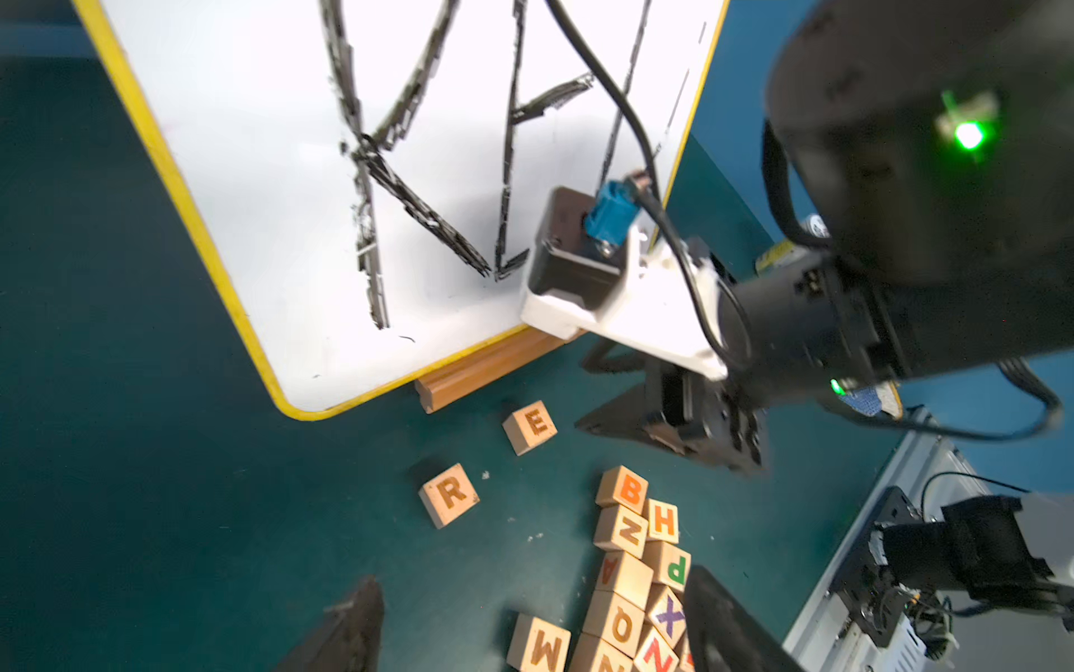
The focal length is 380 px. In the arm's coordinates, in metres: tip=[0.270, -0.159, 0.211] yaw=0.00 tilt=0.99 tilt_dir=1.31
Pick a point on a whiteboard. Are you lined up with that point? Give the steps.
Whiteboard: pixel (348, 232)
Going straight down, the gripper lands at: (426, 565)
Error right in the image ≈ -0.071 m
Error up in the image ≈ 0.133 m
Image right, in the arm's axes = (cos(yaw), sin(yaw)) = (cos(0.00), sin(0.00)) = (1.000, 0.000)
Image up, in the arm's axes = (-sin(yaw), cos(yaw)) = (0.000, 1.000)
Move = error right * image right + error up * image up = -0.071 * (1.000, 0.000) + 0.133 * (0.000, 1.000) = (-0.071, 0.133) m
Target = tip + move = (0.270, -0.159) + (-0.071, 0.133) = (0.199, -0.026) m
Length of the move = sqrt((-0.071)^2 + 0.133^2) = 0.151 m
Lined up (within 0.02 m)? 0.151 >= 0.02, so no
